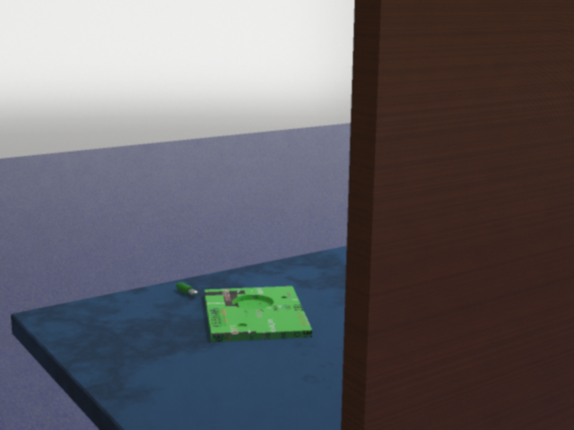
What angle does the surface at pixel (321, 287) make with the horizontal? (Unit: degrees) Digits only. 0
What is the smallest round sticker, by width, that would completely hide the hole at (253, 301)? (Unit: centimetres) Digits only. 5.4
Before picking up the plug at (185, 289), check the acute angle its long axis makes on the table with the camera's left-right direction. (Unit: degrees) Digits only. 50
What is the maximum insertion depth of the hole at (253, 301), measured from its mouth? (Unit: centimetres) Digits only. 0.7
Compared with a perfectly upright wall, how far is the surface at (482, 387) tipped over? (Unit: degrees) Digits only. 0
